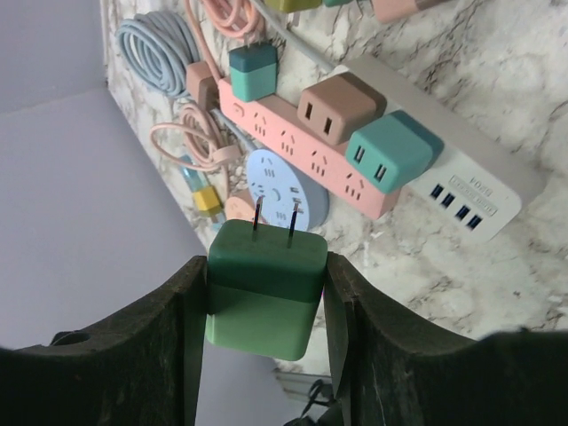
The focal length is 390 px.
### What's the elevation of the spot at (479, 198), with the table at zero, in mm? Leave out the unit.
30

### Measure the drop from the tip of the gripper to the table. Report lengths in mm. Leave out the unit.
183

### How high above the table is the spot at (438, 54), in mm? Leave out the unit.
0

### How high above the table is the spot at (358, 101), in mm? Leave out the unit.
53

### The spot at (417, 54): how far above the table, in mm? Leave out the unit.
0

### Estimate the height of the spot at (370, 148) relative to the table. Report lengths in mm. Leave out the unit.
77

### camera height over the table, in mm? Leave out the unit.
245

